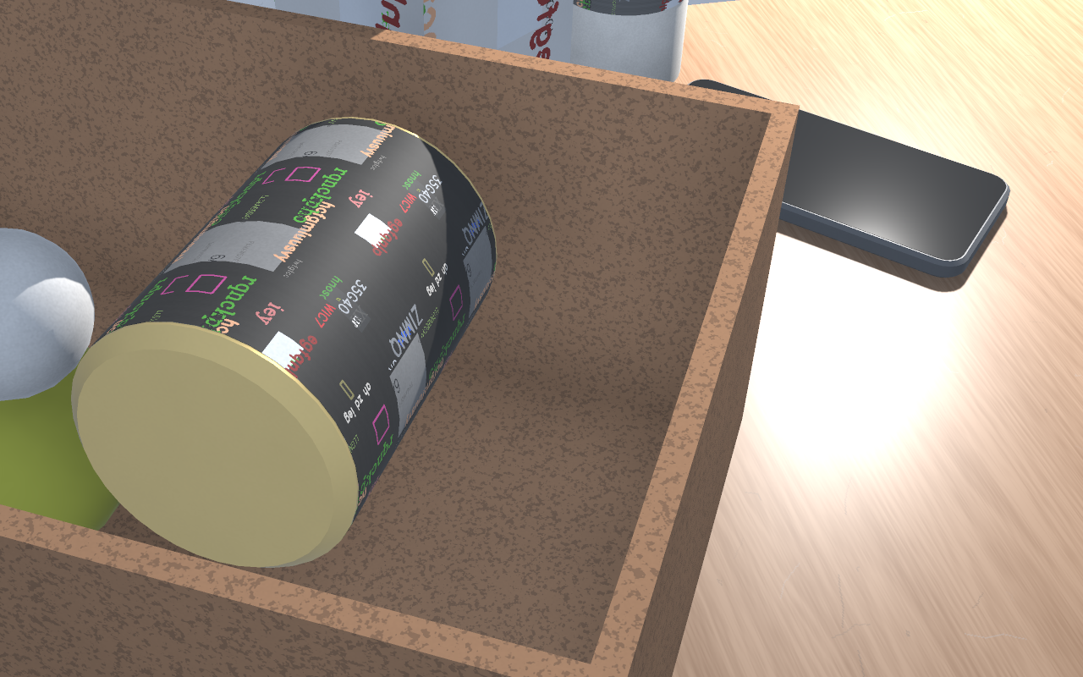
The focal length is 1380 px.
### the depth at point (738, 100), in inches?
14.9 inches.

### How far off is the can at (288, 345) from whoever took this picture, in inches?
12.1 inches.

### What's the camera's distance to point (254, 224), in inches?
13.3 inches.

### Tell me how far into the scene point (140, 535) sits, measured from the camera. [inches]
16.0 inches.

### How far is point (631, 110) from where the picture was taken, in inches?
15.2 inches.

